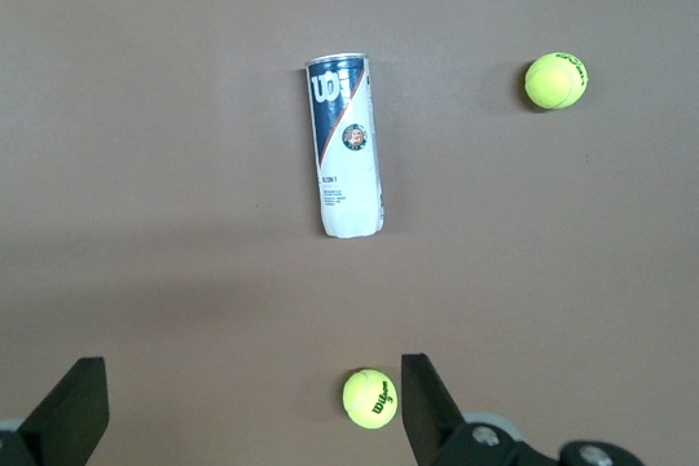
Is the can at (x=341, y=75) to the gripper's left or to its right? Right
Report the distance the can at (x=341, y=75) lies ahead of the fingertips along the gripper's heading. Approx. 41.6 centimetres
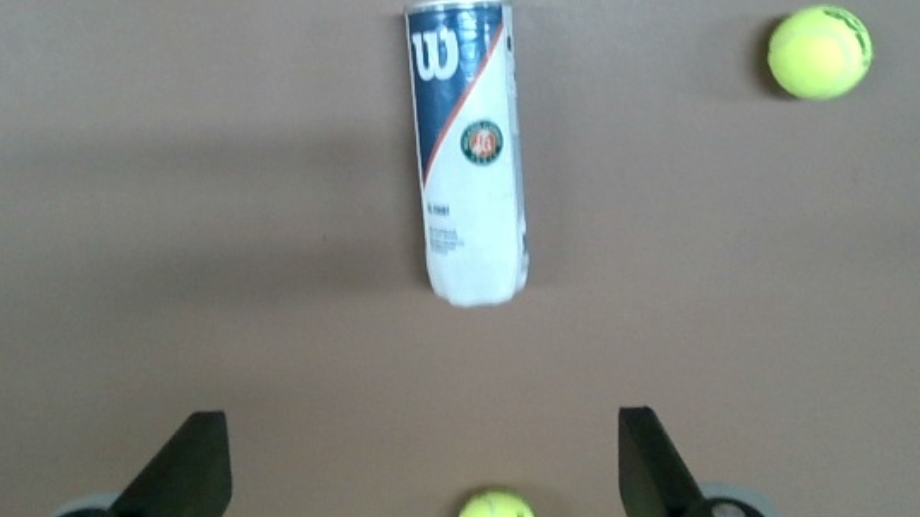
Is the tennis ball at (x=819, y=48) to the gripper's left or to its right? Right
Report the distance the can at (x=458, y=35) lies ahead of the fingertips along the gripper's heading. Approx. 28.1 centimetres
